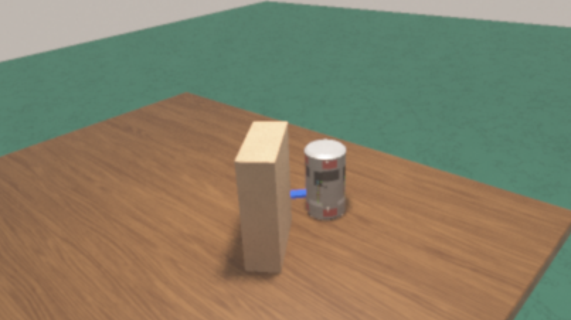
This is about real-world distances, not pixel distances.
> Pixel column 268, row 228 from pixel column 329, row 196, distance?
~157 millimeters
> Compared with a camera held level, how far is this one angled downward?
~27°
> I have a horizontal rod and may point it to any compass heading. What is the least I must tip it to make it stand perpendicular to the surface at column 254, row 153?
~90°
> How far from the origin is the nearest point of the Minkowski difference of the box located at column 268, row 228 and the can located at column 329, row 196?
~31 millimeters
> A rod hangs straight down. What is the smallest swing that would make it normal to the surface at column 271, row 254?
~90°
